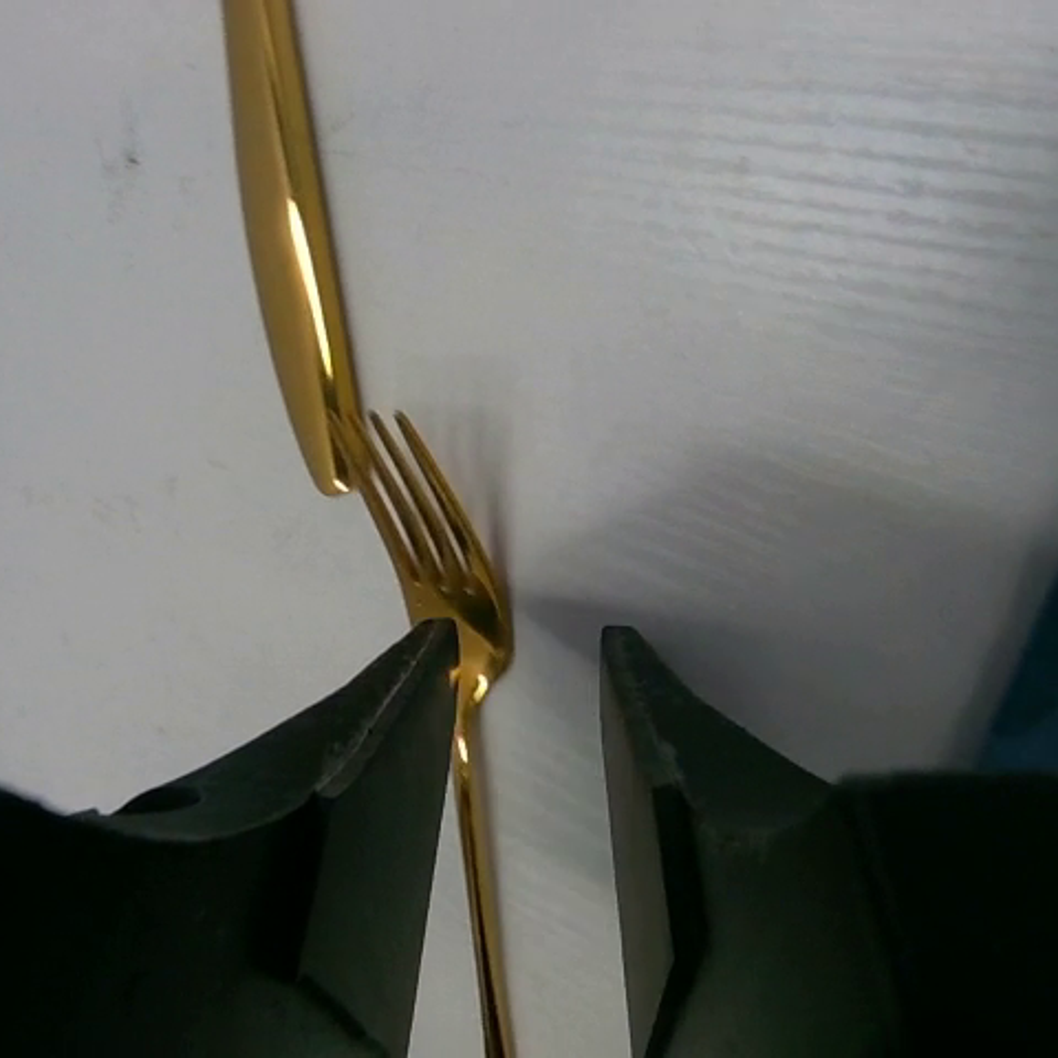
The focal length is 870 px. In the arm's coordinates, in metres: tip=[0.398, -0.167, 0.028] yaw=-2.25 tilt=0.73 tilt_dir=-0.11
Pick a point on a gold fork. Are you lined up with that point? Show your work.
Gold fork: pixel (433, 541)
Going straight down, the gripper lands at: (549, 625)
Error right in the picture ~ -0.024 m
Error up in the picture ~ 0.013 m
Picture right, in the arm's axes = (cos(yaw), sin(yaw)) = (cos(-2.25), sin(-2.25)) = (-0.628, -0.778)
Picture up, in the arm's axes = (-sin(yaw), cos(yaw)) = (0.778, -0.628)
Move = error right * picture right + error up * picture up = -0.024 * (-0.628, -0.778) + 0.013 * (0.778, -0.628) = (0.025, 0.011) m
Goal = tip + move = (0.398, -0.167) + (0.025, 0.011) = (0.423, -0.156) m
Length of the move = sqrt(0.025**2 + 0.011**2) = 0.027 m
Lined up (within 0.02 m)? 0.027 >= 0.02, so no
